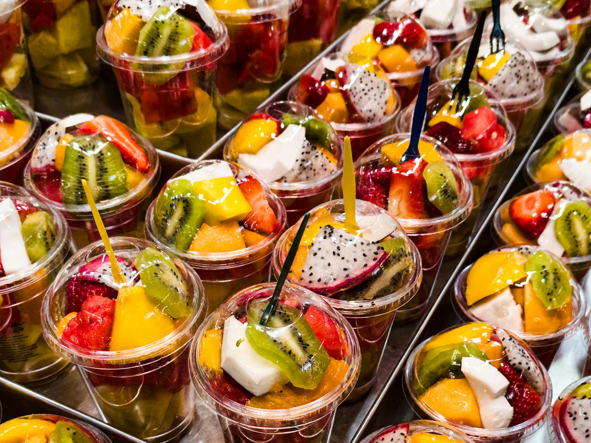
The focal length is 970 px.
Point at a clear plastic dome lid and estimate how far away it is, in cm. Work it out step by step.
Location: (162, 26)
Edge pixels: (105, 24), (225, 30)
Apparent size = sqrt((225 - 105)^2 + (30 - 24)^2) = 120 px
Actual size ≈ 8.7 cm
Depth = focal length * actual size / apparent size = 970 * 8.7 / 120 = 70.3 cm
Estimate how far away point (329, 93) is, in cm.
77.4
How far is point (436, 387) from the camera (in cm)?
60.5
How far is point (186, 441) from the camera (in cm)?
63.9
